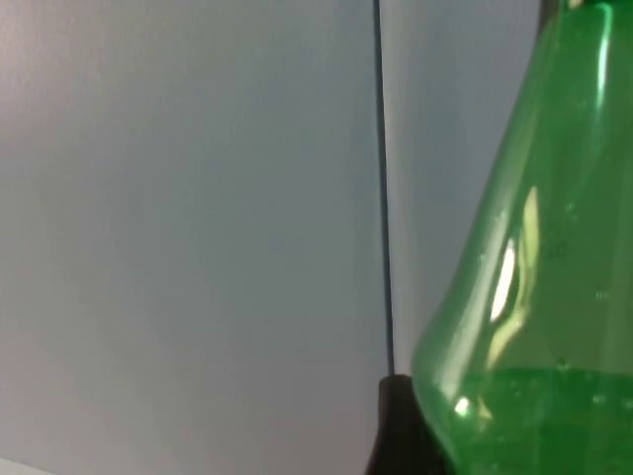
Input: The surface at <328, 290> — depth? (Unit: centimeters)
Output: 28.7 cm
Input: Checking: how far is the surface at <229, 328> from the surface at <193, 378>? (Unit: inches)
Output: 1.7 in
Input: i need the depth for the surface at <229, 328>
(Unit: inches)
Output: 12.6 in
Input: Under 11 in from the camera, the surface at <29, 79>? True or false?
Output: false
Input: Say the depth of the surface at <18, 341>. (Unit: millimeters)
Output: 409 mm
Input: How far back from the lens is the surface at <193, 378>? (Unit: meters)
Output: 0.341 m
